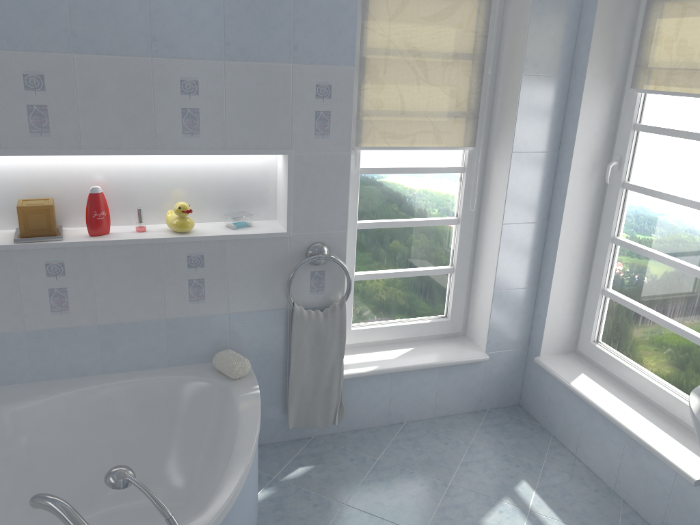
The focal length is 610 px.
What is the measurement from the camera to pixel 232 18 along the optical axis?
2.17 meters

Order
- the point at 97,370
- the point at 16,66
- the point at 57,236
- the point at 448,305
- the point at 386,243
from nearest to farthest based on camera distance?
the point at 16,66 < the point at 57,236 < the point at 97,370 < the point at 386,243 < the point at 448,305

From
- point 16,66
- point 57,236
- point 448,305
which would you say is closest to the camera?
point 16,66

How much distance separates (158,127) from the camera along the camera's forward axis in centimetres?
220

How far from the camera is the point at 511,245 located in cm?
288

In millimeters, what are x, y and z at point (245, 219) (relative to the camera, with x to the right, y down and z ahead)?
(-433, -176, 2504)

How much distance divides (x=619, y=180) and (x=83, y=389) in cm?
242

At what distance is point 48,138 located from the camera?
2100 mm

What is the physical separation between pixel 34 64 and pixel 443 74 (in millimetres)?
1614

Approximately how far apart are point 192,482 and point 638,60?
8.23 ft

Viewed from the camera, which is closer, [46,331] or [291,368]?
[46,331]

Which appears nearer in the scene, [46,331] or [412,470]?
[46,331]

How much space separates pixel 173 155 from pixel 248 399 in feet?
3.32

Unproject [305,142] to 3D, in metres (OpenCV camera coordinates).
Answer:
(-0.17, -0.47, 2.40)

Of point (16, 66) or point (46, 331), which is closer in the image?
point (16, 66)

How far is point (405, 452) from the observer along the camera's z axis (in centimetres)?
277

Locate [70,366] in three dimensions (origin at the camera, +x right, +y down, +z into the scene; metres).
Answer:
(-1.10, 0.41, 2.38)

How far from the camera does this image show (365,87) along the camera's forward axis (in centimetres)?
258

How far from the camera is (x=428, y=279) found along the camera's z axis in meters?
3.03

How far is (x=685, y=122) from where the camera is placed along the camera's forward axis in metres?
2.39

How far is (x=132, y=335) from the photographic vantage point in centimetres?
242

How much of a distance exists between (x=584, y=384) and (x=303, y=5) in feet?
6.65

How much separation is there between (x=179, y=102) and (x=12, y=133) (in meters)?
0.56
